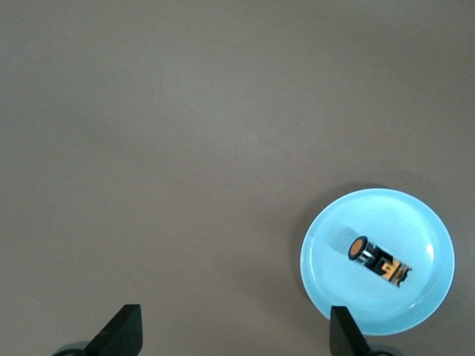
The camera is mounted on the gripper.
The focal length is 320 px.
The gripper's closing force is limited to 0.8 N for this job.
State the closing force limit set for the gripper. 0.8 N
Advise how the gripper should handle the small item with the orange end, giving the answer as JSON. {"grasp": "across the narrow sides of its body", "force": "gentle", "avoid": "tipping the dish"}
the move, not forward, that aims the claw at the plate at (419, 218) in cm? 21.4 cm to the right and 2.1 cm up to line up with the plate at (419, 218).
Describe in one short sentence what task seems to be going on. The gripper seems to be picking up a small object from a dish or placing it there.
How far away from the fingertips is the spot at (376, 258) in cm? approx 26.7 cm
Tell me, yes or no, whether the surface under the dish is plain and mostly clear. Yes, it is.
